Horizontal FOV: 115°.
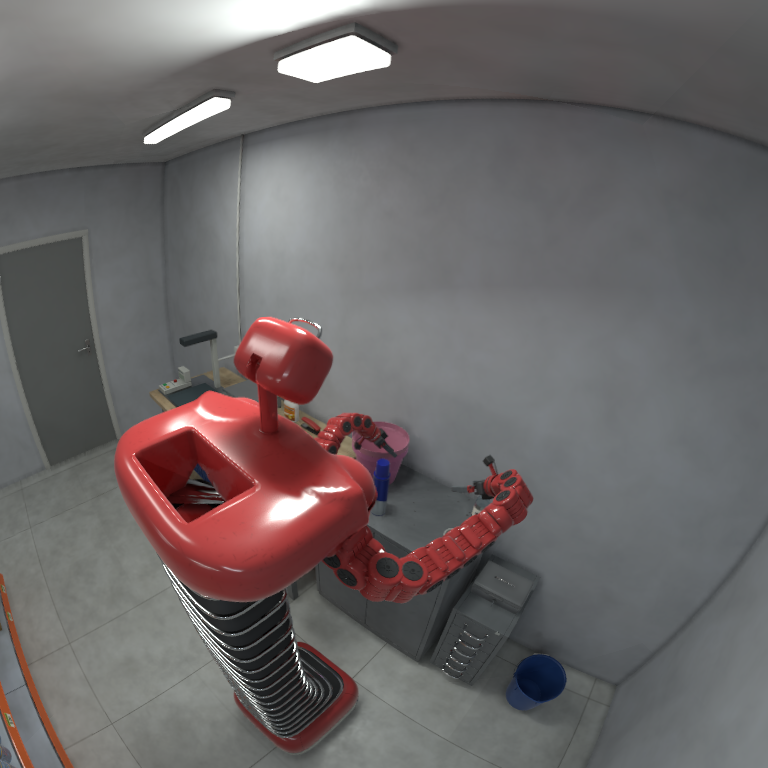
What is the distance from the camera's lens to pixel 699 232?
84.8 centimetres

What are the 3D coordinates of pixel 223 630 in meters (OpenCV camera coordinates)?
(-0.336, 0.516, 0.638)

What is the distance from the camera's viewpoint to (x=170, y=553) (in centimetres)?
48.9

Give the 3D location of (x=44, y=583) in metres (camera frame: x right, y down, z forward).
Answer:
(-2.295, 1.349, 1.608)

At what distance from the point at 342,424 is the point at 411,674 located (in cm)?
146.4

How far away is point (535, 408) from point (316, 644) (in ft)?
5.574

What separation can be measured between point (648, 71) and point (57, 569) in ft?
12.345

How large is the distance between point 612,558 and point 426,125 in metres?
1.978

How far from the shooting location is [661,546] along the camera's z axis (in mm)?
1184

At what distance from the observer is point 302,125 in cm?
166.1

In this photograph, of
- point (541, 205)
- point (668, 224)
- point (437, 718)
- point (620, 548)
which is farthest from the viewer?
point (437, 718)

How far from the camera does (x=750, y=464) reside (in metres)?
0.896

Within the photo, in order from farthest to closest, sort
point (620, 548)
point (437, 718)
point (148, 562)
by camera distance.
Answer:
point (148, 562)
point (437, 718)
point (620, 548)

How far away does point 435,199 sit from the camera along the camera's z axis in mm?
1392

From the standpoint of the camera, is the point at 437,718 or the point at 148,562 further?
the point at 148,562

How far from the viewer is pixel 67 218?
2174 mm

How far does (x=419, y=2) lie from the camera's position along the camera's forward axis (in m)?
0.521

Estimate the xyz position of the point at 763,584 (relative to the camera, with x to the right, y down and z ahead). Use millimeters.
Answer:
(1307, 690, 716)

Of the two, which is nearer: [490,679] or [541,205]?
[541,205]

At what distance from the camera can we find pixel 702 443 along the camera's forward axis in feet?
3.324

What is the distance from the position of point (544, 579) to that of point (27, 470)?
4181mm

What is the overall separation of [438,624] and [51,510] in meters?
3.050

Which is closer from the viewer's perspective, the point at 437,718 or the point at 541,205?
the point at 541,205
